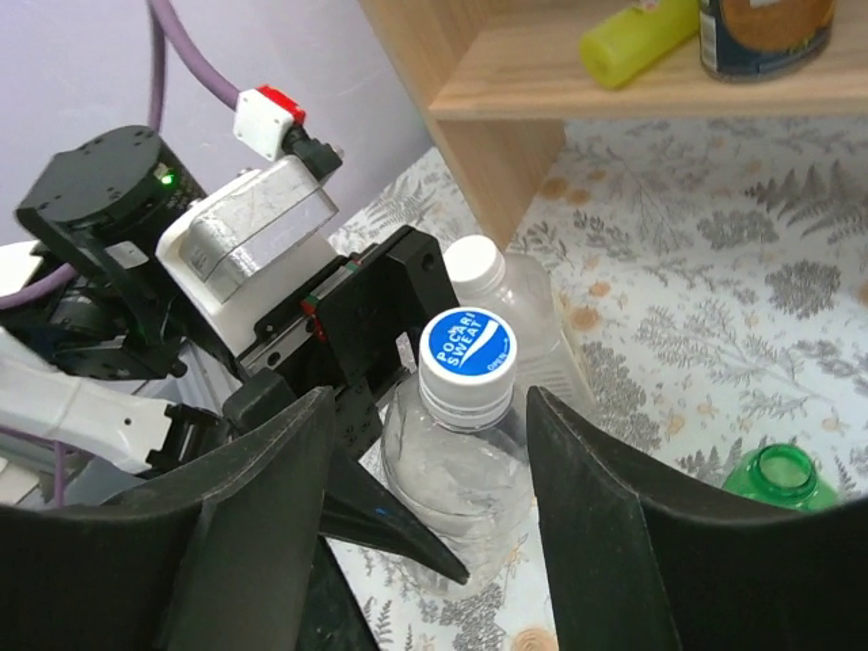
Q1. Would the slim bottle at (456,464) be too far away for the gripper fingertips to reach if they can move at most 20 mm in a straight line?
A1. yes

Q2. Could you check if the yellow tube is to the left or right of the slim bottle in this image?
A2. right

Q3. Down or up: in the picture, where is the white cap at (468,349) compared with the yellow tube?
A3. down

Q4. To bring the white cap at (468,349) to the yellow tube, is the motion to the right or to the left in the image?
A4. right

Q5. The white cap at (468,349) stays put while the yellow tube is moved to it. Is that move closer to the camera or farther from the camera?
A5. closer

